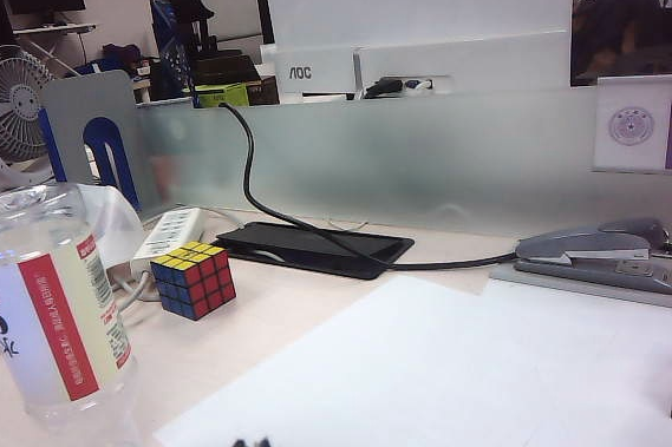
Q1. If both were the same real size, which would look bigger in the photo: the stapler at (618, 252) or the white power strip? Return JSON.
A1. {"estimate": "the stapler"}

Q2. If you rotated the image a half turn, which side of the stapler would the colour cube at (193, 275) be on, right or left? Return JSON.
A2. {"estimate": "right"}

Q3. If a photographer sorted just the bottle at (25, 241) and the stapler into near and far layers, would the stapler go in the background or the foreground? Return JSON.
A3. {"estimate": "the background"}

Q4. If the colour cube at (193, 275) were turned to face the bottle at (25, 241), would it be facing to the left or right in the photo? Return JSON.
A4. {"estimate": "left"}

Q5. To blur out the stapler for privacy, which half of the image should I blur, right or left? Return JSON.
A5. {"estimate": "right"}

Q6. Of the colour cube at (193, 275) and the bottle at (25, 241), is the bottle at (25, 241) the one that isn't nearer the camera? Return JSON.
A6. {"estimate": "no"}

